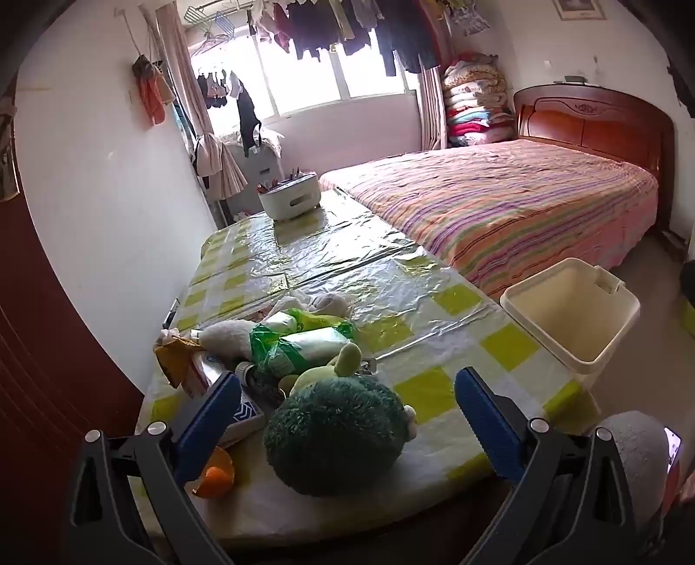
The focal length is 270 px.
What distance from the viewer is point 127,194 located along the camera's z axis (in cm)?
64.5

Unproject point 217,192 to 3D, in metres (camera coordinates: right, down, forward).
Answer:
(-0.940, -0.752, 1.674)

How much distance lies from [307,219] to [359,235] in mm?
285

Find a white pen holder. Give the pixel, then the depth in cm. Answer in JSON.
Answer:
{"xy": [289, 200], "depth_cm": 81.9}

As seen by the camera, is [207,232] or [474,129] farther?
[474,129]

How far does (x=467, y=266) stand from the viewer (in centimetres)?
47.2

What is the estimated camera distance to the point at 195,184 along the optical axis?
4.599ft

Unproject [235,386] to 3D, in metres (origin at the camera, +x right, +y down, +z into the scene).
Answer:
(-0.049, 0.039, 0.105)

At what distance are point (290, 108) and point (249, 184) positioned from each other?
3.421ft

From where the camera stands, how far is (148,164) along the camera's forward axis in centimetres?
81.0

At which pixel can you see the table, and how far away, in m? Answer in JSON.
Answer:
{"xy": [435, 304], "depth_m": 0.352}

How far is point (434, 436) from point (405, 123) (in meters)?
3.20

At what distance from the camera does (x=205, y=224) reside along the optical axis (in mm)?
1436

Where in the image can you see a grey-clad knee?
(639, 456)

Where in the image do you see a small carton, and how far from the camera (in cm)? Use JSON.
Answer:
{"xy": [246, 415], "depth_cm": 24.4}

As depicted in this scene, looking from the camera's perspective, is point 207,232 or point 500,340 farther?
point 207,232

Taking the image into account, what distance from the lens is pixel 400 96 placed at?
2.38 meters

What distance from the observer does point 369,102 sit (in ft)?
7.75

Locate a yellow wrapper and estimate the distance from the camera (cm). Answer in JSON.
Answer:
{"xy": [174, 352], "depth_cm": 28.2}

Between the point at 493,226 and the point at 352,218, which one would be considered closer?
the point at 493,226

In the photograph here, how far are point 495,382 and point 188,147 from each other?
1.95 meters

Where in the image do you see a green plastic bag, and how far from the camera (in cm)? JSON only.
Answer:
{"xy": [300, 343], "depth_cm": 24.4}

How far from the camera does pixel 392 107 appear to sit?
243.2cm
